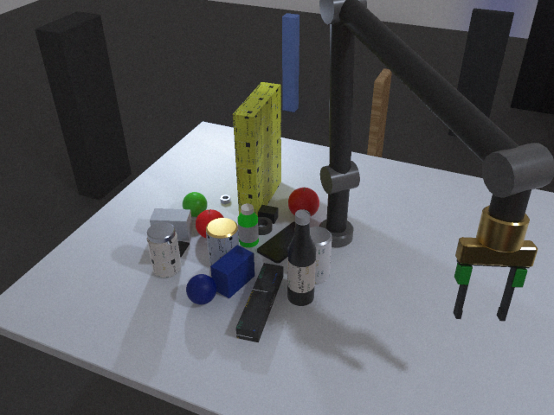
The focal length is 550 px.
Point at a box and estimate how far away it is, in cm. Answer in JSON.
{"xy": [233, 271], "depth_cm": 120.8}
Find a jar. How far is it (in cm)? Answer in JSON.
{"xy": [164, 249], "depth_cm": 123.7}
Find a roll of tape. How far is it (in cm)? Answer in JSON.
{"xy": [266, 223], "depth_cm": 144.4}
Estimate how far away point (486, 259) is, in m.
0.846
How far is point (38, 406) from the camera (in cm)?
198.6
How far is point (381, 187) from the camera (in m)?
1.590
